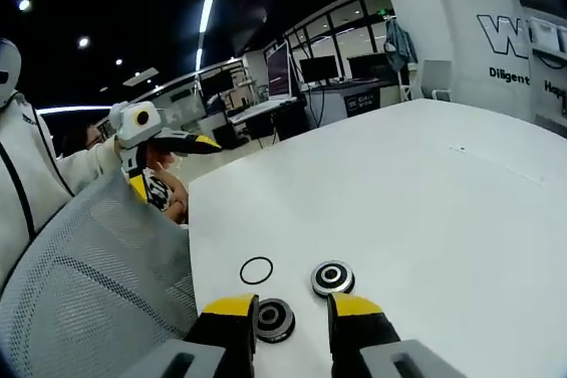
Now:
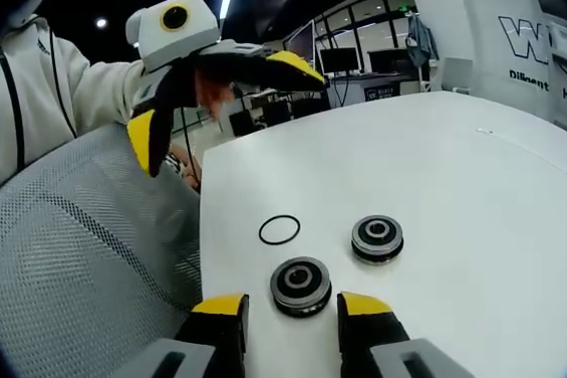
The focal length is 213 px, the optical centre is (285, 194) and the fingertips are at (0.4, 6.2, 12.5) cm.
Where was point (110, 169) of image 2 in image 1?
[108, 221]
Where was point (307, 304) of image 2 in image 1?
[276, 334]
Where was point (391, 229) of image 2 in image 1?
[343, 273]
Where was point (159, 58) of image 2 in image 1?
[133, 141]
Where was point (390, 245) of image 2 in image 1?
[342, 286]
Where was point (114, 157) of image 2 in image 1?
[109, 208]
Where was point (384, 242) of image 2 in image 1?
[337, 285]
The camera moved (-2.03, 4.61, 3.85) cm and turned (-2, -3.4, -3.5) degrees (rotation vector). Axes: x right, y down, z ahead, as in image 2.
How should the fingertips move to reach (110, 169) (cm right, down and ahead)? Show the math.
Match in image 1: (108, 221)
Lens distortion: too large to triangulate
Estimated depth ≈ 18.6 cm
Right of the camera ≈ -20.4 cm
Down from the camera ≈ -3.0 cm
From the fingertips = (right, down, depth) - fingertips = (-20.4, -3.0, 18.6) - (0.4, 6.2, 12.5) = (-20.8, -9.2, 6.1) cm
Would closing now pinch that exact spot? no
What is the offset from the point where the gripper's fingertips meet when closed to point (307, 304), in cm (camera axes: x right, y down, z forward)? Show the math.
Match in image 1: (276, 334)
Lens distortion: too large to triangulate
Estimated depth ≈ 12.3 cm
Right of the camera ≈ 1.4 cm
Down from the camera ≈ 7.0 cm
From the fingertips = (right, down, depth) - fingertips = (1.4, 7.0, 12.3) - (0.4, 6.2, 12.5) = (1.0, 0.8, -0.2) cm
Would closing now pinch that exact spot? yes
